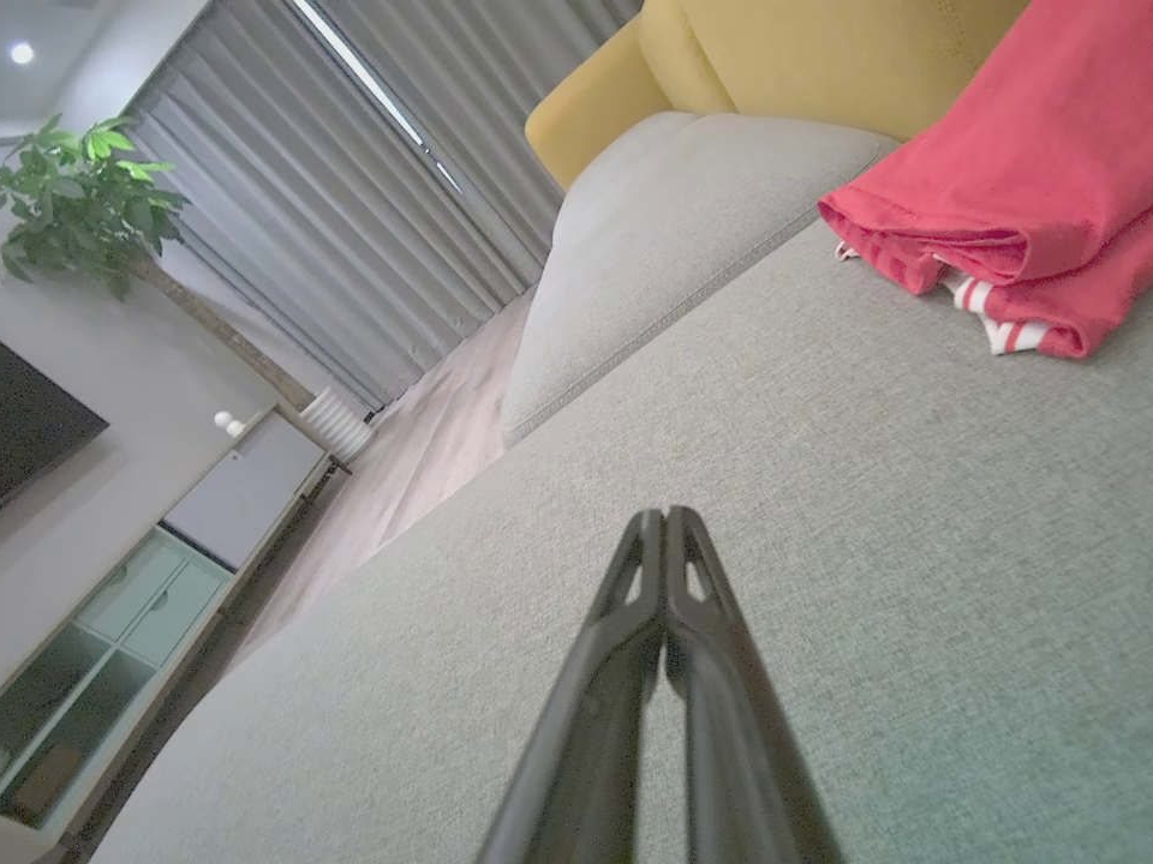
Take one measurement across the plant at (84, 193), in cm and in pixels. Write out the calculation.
Physical size ≈ 67.1 cm
Edges: (71, 272), (97, 122)
Size in pixels = √((97 − 71)² + (272 − 122)²) = 152 px
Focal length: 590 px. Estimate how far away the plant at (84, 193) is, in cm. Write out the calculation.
Depth = focal length × physical size ÷ size in pixels = 590 × 67.1 ÷ 152 = 260.5 cm
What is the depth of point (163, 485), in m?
2.449
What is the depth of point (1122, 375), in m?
0.175
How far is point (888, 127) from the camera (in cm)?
62.5
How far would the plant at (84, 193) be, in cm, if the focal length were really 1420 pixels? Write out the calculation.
Depth = focal length × physical size ÷ size in pixels = 1420 × 67.1 ÷ 152 = 626.9 cm
